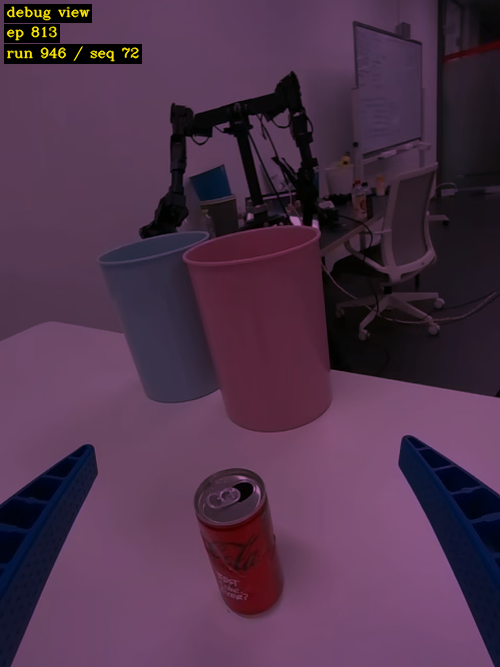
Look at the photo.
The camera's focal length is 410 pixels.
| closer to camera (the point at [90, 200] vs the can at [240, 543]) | the can at [240, 543] |
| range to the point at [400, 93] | 12.3 ft |
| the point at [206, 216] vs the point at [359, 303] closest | the point at [206, 216] |
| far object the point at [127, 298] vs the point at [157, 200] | the point at [157, 200] |
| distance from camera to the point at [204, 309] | 1.5 ft |
